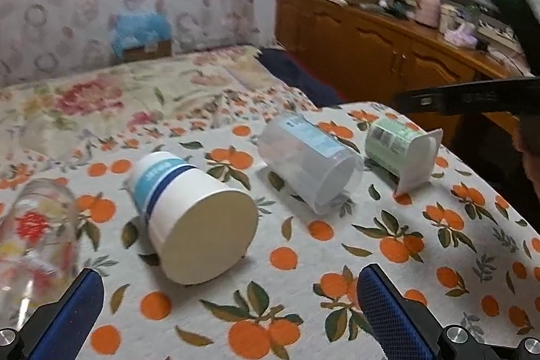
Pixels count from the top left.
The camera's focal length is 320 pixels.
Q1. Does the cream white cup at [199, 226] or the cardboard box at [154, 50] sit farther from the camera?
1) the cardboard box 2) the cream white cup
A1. 1) the cardboard box

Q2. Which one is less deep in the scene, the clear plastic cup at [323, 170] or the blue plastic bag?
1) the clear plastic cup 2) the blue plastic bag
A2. 1) the clear plastic cup

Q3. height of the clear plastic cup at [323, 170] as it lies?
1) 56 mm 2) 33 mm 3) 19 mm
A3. 1) 56 mm

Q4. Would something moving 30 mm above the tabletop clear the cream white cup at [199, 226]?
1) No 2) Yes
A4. 1) No

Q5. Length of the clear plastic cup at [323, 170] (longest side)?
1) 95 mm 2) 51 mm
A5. 1) 95 mm

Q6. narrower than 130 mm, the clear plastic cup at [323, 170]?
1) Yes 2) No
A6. 1) Yes

